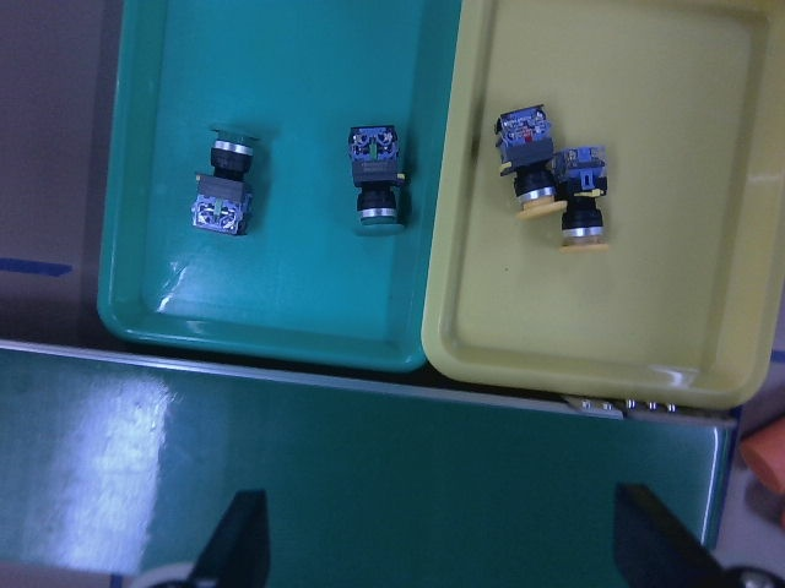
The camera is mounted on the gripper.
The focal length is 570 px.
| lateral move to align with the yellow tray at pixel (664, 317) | 19.9 cm to the right |
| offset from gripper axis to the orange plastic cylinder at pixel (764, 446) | 27.1 cm to the right and 9.0 cm down |
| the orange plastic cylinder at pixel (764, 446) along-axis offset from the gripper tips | 26.8 cm |
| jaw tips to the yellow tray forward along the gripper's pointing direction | 29.3 cm |
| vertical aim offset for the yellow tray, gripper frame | 0.7 cm up |
